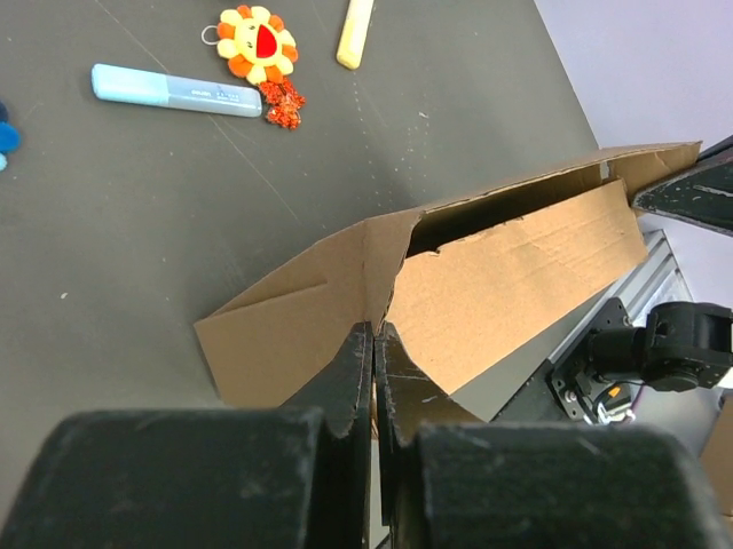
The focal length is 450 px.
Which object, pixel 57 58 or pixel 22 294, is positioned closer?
pixel 22 294

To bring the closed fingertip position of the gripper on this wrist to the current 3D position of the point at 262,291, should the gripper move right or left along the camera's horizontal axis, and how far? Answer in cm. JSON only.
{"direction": "left", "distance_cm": 5.4}

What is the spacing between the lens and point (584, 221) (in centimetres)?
26.8

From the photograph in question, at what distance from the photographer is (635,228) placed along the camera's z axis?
31.1cm

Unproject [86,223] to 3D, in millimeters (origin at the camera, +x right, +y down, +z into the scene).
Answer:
(-188, -34, 291)

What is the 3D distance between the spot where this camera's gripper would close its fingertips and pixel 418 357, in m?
0.029

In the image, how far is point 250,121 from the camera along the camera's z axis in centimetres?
36.7

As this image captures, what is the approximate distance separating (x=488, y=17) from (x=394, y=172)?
0.985 feet

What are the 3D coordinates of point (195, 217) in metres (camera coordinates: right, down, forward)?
(-0.131, -0.043, 0.330)

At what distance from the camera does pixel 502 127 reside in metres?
0.553

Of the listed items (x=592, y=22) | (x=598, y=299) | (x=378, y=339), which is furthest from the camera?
(x=592, y=22)

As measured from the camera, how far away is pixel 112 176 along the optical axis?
304mm

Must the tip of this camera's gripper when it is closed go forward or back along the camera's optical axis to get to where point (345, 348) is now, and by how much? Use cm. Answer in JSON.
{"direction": "back", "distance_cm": 3.2}

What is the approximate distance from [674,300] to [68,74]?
0.834m

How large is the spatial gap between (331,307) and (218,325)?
12.6 cm

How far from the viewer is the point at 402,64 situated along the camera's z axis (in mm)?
477

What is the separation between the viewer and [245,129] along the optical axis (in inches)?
14.34

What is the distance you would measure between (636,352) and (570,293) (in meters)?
0.321

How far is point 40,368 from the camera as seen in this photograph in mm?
265

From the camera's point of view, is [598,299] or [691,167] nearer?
[691,167]

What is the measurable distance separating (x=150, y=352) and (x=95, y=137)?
0.497ft

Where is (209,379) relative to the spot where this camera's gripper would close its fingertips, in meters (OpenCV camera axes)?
(-0.117, 0.055, 0.166)

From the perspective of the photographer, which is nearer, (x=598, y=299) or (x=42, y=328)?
(x=42, y=328)

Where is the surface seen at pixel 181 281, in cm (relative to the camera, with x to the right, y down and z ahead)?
(-13.6, 0.5, 31.7)

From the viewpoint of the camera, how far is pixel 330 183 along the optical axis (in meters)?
0.400

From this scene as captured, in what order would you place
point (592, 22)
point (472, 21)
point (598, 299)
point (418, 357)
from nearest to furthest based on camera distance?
1. point (418, 357)
2. point (472, 21)
3. point (598, 299)
4. point (592, 22)

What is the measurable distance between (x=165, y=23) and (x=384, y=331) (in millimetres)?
340
